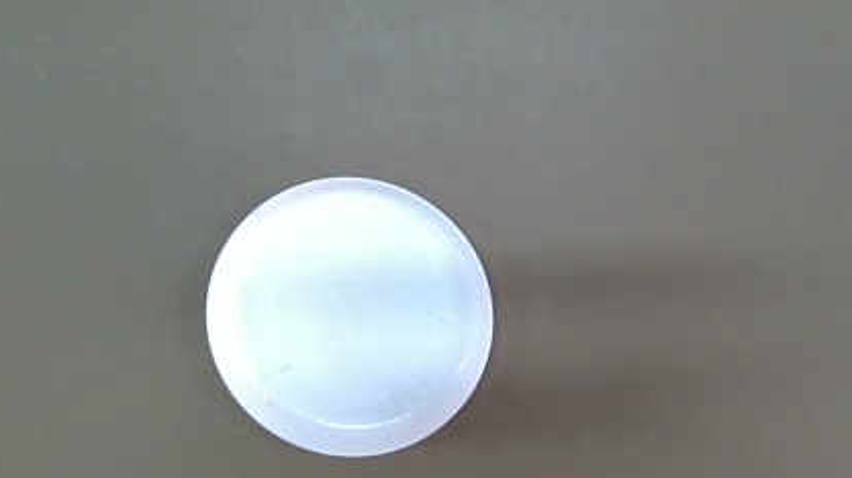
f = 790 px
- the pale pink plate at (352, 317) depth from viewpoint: 0.528 m.
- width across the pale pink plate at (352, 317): 0.186 m.
